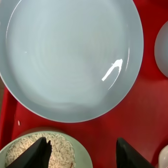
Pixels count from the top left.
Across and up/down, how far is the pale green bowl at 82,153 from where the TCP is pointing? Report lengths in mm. right: 1 millimeter, then down: 91 millimeters
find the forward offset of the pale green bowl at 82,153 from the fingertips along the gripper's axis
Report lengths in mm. 77 millimeters
